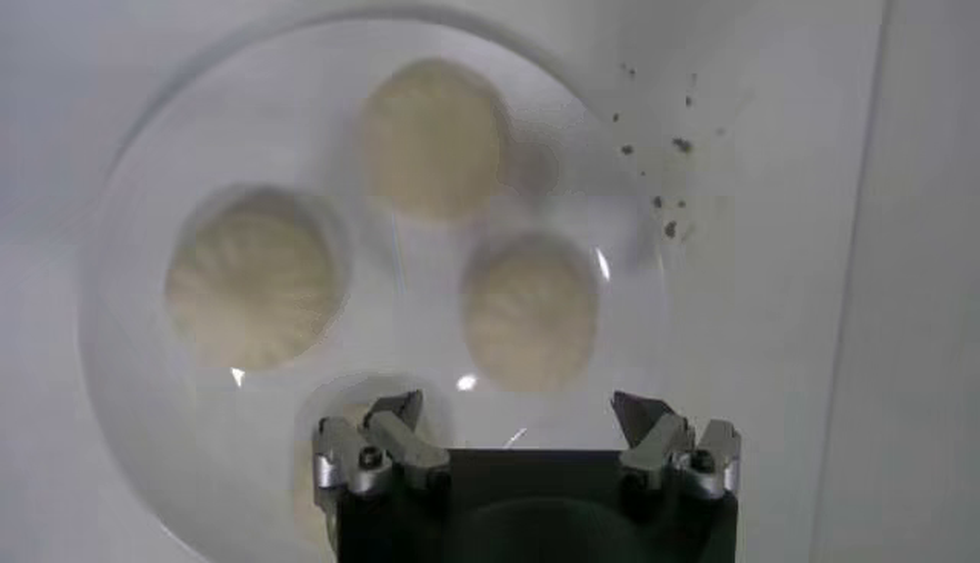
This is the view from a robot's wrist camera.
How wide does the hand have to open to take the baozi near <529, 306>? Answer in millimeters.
I'd put it at 87 millimeters.

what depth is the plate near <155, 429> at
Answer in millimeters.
It's about 269 millimeters away.

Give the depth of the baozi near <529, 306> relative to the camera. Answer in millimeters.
That's 313 millimeters.

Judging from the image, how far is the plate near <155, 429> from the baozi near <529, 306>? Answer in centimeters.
Roughly 21.9 centimeters.

